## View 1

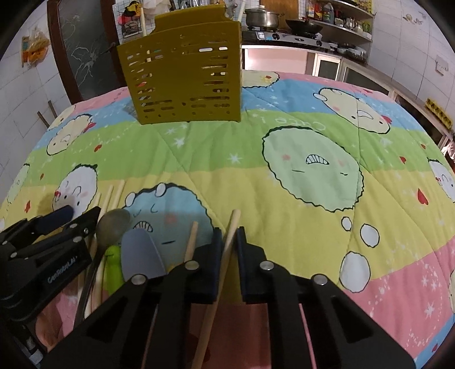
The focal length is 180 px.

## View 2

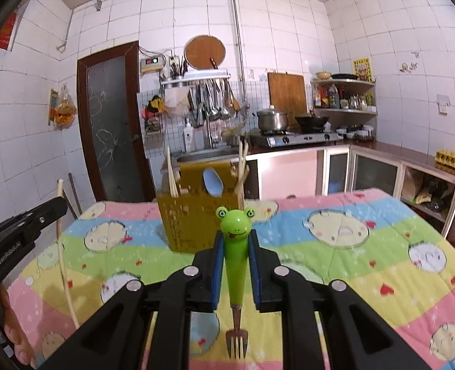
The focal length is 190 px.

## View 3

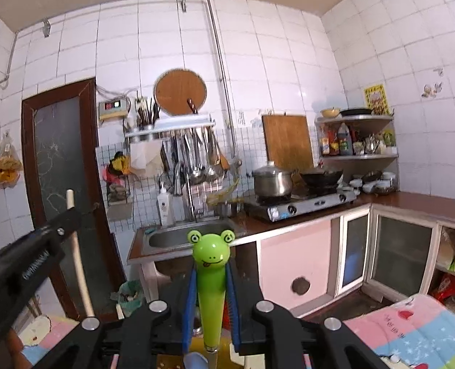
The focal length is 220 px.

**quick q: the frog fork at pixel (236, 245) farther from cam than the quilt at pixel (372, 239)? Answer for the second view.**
No

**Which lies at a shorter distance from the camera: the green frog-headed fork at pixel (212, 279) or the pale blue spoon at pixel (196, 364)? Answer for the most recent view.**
The green frog-headed fork

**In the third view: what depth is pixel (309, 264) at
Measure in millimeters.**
Approx. 1250 millimeters

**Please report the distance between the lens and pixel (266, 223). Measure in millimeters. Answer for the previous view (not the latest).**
Approx. 428 millimeters

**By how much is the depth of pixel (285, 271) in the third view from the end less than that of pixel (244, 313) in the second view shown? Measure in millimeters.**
147 millimeters

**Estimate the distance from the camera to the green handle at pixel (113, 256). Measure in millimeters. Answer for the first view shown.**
Approx. 102 millimeters

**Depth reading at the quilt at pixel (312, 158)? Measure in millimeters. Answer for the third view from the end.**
Approx. 163 millimeters

